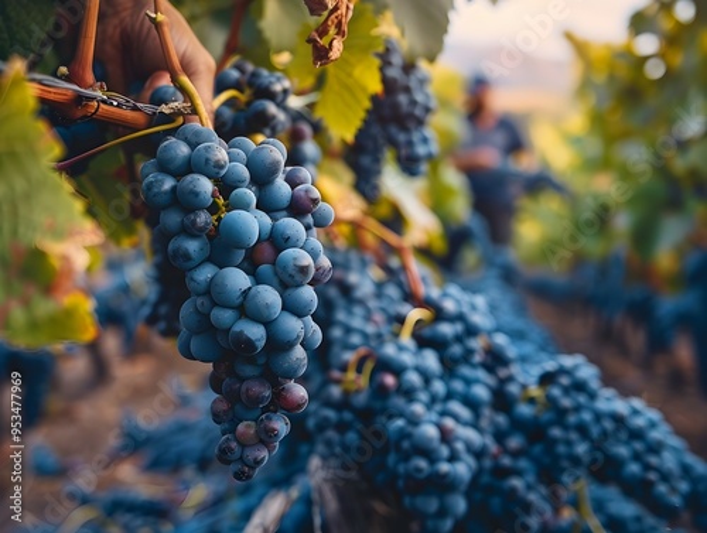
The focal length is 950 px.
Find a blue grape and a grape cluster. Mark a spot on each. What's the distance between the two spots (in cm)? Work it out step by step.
Blue grape: pixel (229, 287), depth ≈ 39.4 cm
Grape cluster: pixel (242, 277), depth ≈ 39.8 cm
Gap across the image ≈ 0.6 cm
Depth gap = 39.8 - 39.4 = 0.4 cm
Straight-line distance = sqrt(gap across the image^2 + depth gap^2) = sqrt(0.6^2 + 0.4^2) = 0.7 cm
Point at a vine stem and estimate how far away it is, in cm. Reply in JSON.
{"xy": [118, 142], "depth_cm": 41.0}
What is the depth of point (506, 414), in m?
0.588
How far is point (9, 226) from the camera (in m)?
0.377
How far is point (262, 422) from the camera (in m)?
0.408
